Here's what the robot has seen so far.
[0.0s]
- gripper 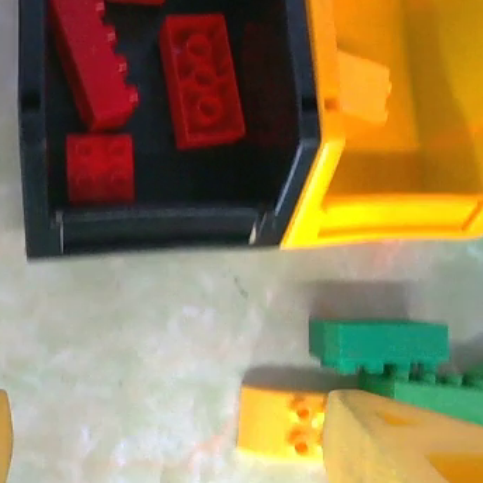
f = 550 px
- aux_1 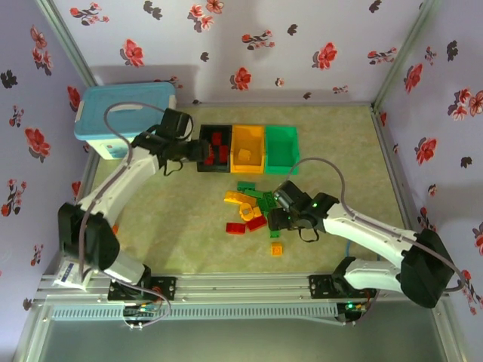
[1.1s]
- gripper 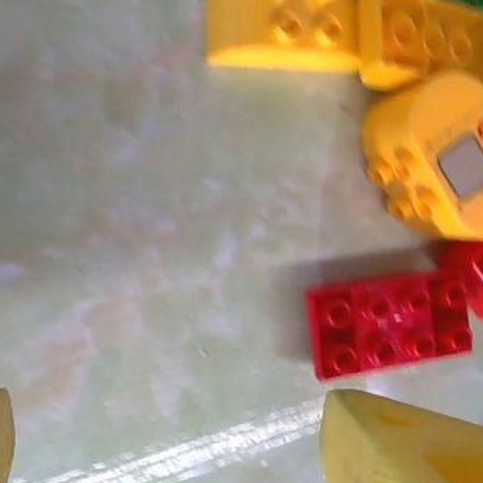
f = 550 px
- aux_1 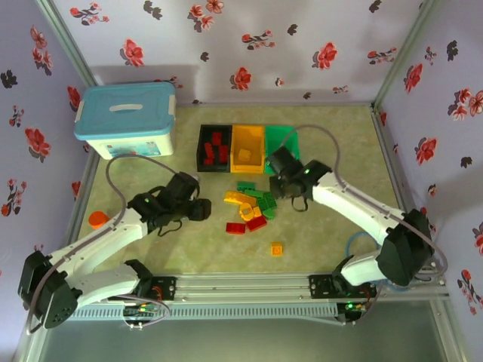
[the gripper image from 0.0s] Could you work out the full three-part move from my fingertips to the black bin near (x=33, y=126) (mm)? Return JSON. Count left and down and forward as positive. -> {"left_mm": 50, "down_mm": -1, "forward_mm": 121}
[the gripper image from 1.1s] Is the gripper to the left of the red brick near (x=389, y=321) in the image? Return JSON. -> {"estimate": true}
